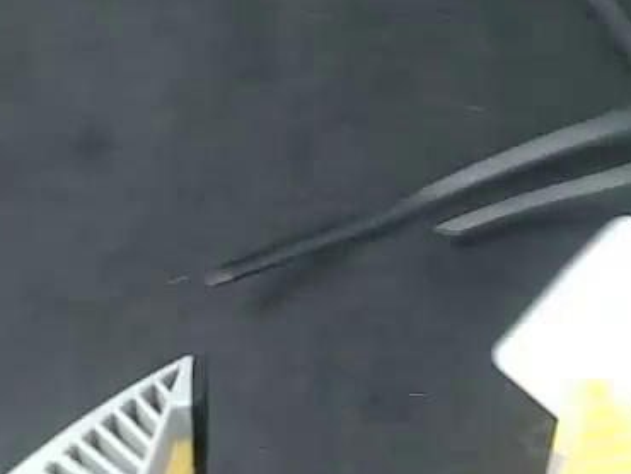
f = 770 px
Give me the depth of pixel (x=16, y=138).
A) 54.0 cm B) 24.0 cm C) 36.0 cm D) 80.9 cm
B
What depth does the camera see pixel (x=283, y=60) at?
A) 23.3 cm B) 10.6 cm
A
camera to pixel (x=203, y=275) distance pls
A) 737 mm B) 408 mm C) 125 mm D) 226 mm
D
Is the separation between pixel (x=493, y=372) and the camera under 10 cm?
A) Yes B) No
B
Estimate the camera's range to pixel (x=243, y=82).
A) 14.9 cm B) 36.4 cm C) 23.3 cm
C
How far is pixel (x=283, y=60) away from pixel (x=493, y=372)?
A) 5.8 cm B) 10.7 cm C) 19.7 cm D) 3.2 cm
B
